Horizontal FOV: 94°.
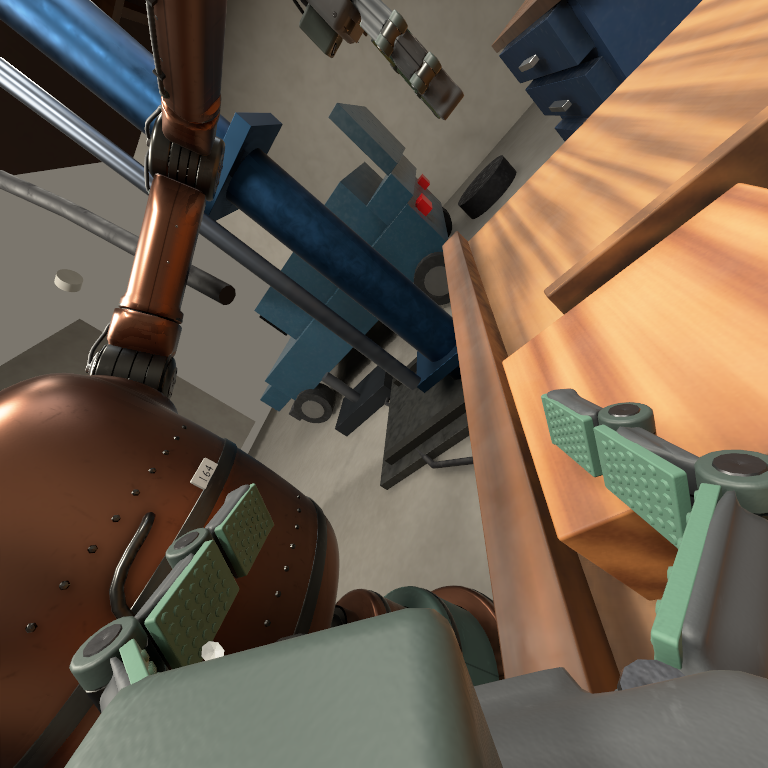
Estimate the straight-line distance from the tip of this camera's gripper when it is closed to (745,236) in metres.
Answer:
0.212

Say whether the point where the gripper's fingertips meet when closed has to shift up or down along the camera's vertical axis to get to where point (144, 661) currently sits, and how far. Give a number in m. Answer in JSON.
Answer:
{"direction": "down", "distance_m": 0.032}

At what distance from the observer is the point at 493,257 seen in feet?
2.268

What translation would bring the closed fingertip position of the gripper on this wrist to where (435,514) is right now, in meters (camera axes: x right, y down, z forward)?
(0.240, 0.590, 1.550)

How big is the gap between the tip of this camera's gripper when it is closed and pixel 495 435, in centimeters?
19.1

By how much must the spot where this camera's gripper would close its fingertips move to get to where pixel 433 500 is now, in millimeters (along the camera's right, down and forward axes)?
(240, 547, 1622)

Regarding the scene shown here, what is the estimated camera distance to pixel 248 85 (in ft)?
17.286

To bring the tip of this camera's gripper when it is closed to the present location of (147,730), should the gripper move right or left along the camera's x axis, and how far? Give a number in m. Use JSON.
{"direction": "left", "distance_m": 0.025}

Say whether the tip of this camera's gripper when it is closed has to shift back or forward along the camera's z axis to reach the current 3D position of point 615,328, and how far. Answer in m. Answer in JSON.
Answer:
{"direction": "forward", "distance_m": 0.050}

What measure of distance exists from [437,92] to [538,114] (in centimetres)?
554.0

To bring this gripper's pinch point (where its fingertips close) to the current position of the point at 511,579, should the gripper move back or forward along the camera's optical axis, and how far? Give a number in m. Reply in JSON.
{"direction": "forward", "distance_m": 0.071}

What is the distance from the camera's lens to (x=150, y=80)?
1.428 metres

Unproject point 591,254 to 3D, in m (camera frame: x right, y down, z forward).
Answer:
(0.148, -0.092, 0.254)

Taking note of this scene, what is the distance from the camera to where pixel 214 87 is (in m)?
0.467

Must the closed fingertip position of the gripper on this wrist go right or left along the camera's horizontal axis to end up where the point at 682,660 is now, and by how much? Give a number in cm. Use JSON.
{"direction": "right", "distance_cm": 3.9}

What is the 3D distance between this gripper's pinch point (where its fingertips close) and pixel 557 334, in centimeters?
16.5

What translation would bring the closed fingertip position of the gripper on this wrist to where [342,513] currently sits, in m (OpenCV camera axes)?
(-0.298, 0.867, 2.327)

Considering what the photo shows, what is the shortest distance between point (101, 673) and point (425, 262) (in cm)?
308.1

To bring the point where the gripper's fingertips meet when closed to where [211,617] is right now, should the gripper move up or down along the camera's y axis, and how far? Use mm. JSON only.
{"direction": "down", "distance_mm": 41}

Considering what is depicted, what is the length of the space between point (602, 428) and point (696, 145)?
0.495 m
